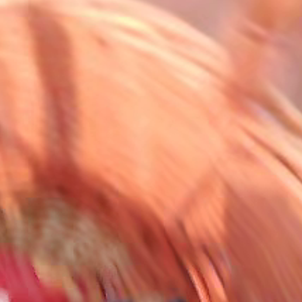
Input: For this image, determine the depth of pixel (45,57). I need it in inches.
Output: 9.3 inches
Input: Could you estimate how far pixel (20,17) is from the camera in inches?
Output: 8.8 inches
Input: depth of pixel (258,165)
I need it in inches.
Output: 7.2 inches
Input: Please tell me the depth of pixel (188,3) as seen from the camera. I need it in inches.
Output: 15.2 inches
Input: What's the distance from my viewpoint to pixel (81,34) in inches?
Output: 8.9 inches
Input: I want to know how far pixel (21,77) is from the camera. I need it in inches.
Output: 9.7 inches
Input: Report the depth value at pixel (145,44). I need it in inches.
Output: 8.4 inches
